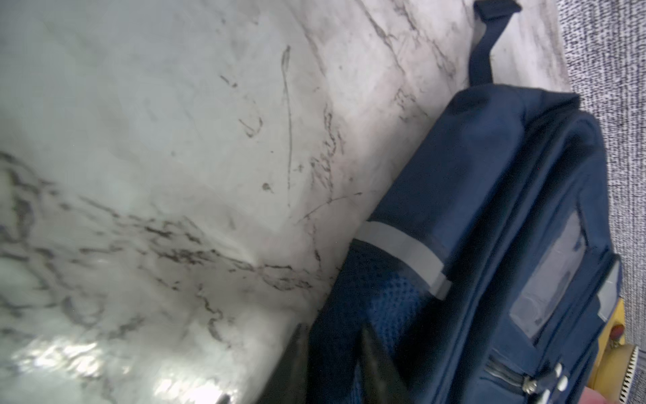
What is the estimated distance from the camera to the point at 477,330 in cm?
10.1

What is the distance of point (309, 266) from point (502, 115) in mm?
115

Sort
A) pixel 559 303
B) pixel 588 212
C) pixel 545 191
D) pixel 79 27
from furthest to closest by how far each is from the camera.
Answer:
pixel 559 303, pixel 588 212, pixel 545 191, pixel 79 27

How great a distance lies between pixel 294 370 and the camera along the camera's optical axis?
2.63 inches

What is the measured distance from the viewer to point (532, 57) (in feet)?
0.647

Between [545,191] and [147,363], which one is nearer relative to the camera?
[147,363]

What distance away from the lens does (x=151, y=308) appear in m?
0.078

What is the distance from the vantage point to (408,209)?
0.322 feet

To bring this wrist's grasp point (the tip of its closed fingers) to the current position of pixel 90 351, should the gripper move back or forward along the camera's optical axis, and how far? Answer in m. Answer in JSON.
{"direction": "back", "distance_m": 0.024}

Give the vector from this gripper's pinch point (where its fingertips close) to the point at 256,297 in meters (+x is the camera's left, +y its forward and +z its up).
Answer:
(0.030, 0.000, 0.013)

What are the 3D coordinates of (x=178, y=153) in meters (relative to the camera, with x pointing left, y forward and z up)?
(0.051, 0.077, 0.016)

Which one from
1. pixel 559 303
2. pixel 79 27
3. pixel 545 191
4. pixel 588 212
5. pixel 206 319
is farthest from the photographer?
pixel 559 303

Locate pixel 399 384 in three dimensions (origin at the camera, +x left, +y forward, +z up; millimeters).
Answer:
(-20, 62, -47)

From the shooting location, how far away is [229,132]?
0.276ft

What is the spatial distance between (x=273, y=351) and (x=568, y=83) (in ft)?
1.248

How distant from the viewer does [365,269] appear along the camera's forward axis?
9.3 centimetres

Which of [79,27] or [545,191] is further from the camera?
[545,191]

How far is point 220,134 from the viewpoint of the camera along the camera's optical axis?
83 mm

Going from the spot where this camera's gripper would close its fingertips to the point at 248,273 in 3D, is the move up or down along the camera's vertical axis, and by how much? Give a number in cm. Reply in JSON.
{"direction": "up", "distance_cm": 2.3}

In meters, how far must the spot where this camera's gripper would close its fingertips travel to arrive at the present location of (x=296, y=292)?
0.021

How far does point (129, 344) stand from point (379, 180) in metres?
0.120

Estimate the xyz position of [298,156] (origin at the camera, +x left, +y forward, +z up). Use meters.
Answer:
(0.012, 0.098, 0.019)

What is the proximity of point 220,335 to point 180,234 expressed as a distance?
0.041 meters

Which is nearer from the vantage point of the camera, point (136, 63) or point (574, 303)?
point (136, 63)

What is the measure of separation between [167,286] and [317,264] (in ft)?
0.196

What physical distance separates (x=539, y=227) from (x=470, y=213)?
0.133 ft

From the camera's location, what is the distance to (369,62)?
0.112 m
